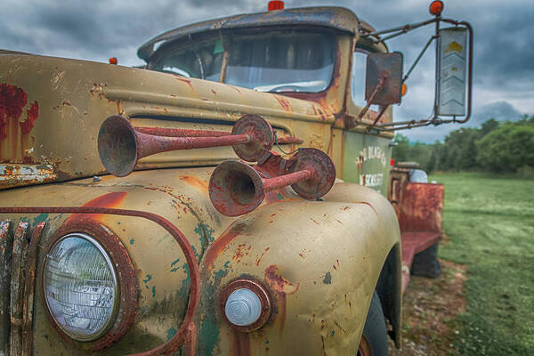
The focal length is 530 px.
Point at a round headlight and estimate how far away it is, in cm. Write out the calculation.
Location: (80, 287)
Edge pixels: (71, 233), (90, 340)
Size in pixels = √((90 - 71)² + (340 - 233)²) = 109 px
True size ≈ 19.7 cm
Distance = focal length × true size / size in pixels = 530 × 19.7 / 109 = 95.8 cm
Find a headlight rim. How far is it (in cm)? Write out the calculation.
Location: (121, 277)
Edge pixels: (85, 219), (112, 343)
Size in pixels = √((112 - 85)² + (343 - 219)²) = 127 px
True size ≈ 23.0 cm
Distance = focal length × true size / size in pixels = 530 × 23.0 / 127 = 96.0 cm
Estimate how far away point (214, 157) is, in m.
1.394
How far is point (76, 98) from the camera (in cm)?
117.6
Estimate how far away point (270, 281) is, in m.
1.002
